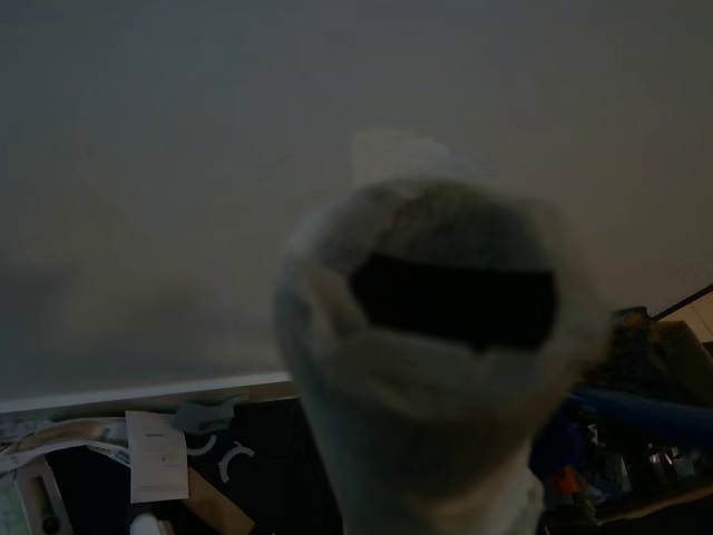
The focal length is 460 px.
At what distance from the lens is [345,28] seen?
1.018 feet

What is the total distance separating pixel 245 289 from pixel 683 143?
20.47 inches

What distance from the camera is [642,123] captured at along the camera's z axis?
44.9cm

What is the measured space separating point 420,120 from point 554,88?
0.12 metres

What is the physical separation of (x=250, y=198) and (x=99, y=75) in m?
0.16

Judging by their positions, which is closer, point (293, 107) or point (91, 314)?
point (293, 107)

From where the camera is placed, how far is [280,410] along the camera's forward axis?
2.773 feet

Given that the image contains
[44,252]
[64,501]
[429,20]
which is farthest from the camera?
[64,501]

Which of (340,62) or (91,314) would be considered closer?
(340,62)

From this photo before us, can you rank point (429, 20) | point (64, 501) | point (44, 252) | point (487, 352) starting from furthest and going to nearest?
point (64, 501)
point (44, 252)
point (429, 20)
point (487, 352)

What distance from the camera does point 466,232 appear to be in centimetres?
12.7

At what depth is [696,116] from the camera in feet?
1.50

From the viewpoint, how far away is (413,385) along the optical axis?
0.361 feet

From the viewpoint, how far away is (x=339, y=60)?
0.33 metres

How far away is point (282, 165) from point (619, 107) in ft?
1.05

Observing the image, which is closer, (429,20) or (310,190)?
(429,20)

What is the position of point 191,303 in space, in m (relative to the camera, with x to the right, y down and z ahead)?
(-0.206, 0.048, 0.551)

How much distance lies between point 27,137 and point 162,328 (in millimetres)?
314

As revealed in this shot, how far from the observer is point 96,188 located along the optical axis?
37.9 cm

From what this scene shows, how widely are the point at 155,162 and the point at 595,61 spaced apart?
372mm

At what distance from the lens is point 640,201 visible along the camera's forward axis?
0.57 meters

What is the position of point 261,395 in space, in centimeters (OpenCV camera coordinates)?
(-18.2, 24.0, 82.8)

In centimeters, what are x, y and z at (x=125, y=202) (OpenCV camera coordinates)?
(-20.8, -5.4, 39.8)
